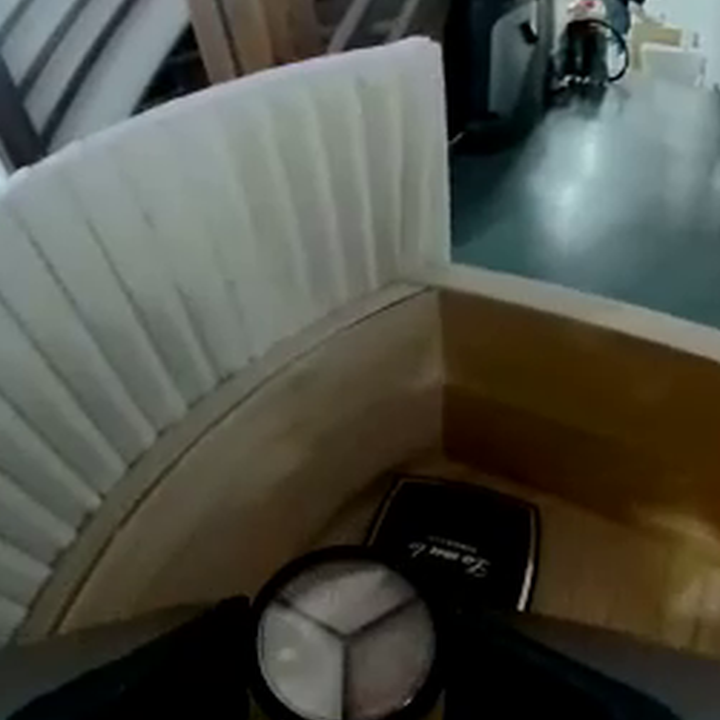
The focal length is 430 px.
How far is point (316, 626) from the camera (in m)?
0.09
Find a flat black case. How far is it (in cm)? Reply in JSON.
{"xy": [457, 537], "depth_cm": 16.5}
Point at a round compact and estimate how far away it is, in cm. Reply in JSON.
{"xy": [345, 643], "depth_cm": 9.1}
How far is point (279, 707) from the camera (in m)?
0.09
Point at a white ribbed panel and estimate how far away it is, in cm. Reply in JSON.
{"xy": [96, 362], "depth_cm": 8.9}
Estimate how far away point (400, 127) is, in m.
0.11
